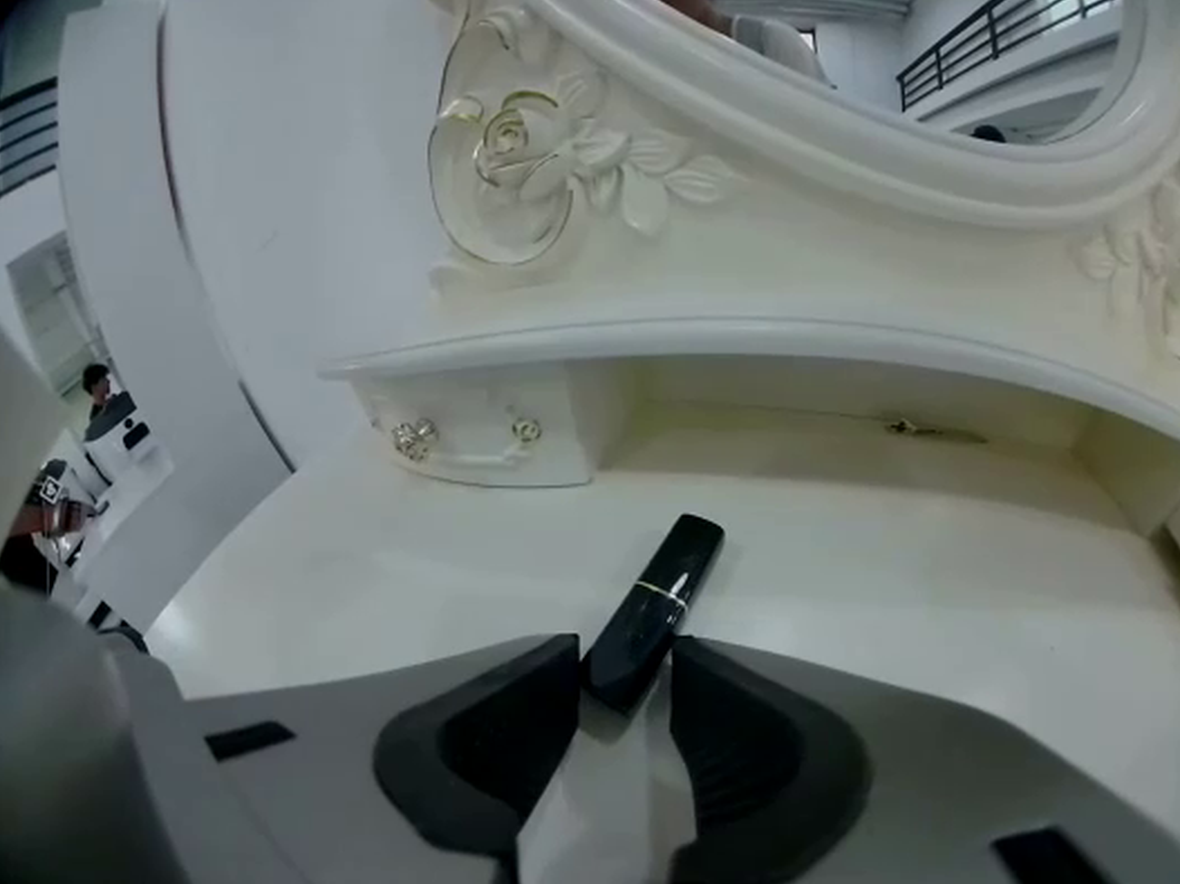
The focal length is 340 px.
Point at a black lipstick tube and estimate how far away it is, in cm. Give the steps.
Location: (654, 600)
Edge pixels: (629, 593), (678, 625)
Apparent span = sqrt((678 - 629)^2 + (625 - 593)^2) = 59 px
Real span: about 2.0 cm
Distance from the camera = focal length * real span / apparent span = 340 * 2.0 / 59 = 11.5 cm
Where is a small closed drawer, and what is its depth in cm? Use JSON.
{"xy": [466, 442], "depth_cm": 17.1}
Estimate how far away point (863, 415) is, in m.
0.207
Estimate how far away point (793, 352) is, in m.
0.101
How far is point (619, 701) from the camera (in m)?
0.104
